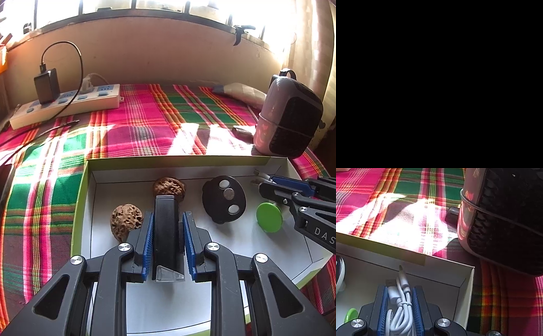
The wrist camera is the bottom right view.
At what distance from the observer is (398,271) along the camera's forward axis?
146 mm

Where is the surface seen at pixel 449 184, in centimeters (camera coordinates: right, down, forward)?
(2.0, -10.7, 25.6)

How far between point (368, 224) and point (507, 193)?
0.491ft

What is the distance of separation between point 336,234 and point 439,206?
0.452ft

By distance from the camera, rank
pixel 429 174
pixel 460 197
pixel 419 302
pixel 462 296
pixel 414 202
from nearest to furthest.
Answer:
pixel 419 302
pixel 462 296
pixel 414 202
pixel 460 197
pixel 429 174

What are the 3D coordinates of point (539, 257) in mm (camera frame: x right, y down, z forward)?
(91, 5, 132)

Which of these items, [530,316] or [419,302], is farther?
[530,316]

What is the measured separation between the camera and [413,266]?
0.135m

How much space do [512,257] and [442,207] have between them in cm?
11.5

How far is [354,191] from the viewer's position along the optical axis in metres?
0.216

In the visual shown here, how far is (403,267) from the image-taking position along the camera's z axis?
0.138 meters

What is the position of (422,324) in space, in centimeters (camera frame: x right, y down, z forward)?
(-0.7, 3.7, 8.0)

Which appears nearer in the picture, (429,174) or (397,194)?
(397,194)

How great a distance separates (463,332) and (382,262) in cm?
9.3

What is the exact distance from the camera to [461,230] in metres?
0.158

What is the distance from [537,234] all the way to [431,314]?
0.328ft

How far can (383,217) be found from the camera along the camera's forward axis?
7.45 inches

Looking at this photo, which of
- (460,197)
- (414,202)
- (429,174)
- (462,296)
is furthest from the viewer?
(429,174)

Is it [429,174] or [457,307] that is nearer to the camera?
[457,307]

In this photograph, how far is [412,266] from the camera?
0.444ft

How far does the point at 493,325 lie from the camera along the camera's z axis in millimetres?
134

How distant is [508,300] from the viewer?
0.150 metres

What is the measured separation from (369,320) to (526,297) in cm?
15.1
